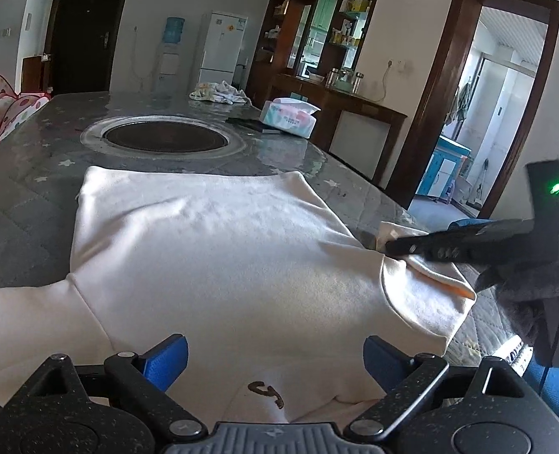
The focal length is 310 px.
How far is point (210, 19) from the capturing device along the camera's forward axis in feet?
10.93

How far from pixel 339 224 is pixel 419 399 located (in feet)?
0.96

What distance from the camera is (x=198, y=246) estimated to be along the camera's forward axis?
256 millimetres

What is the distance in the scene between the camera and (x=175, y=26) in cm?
341.0

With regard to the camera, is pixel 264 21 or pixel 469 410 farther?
pixel 264 21

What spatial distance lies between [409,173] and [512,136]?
2.19m

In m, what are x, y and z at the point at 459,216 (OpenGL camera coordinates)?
(1.954, 0.162, -2.981)

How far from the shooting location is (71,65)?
3.11 m

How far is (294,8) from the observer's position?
3427mm

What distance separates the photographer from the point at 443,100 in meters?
1.94

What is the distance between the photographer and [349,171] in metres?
0.59

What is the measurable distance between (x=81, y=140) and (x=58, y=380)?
1.653 feet

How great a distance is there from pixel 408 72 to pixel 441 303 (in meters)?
2.32

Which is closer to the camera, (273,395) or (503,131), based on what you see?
(273,395)

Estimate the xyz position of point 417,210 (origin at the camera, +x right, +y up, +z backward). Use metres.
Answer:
(1.253, 0.176, -2.623)

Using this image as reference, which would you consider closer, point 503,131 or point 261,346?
point 261,346

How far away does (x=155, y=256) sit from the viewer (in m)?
0.23

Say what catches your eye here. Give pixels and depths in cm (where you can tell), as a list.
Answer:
- grey star-patterned table [3, 221]
- cream T-shirt [212, 254]: 25.0 cm
- tissue pack [289, 117]: 70.3 cm
